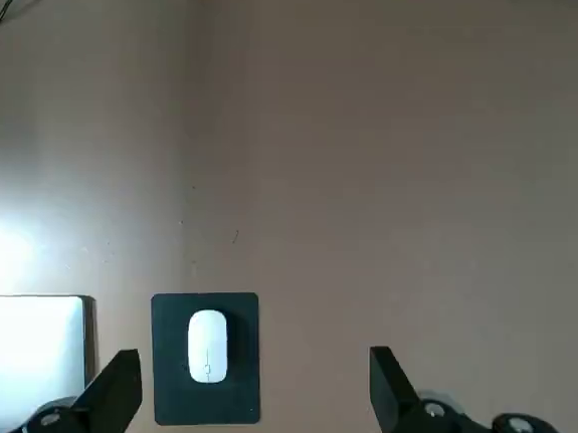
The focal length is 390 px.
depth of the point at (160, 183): 579 mm
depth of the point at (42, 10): 561 mm
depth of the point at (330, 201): 590 mm
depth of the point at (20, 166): 570 mm
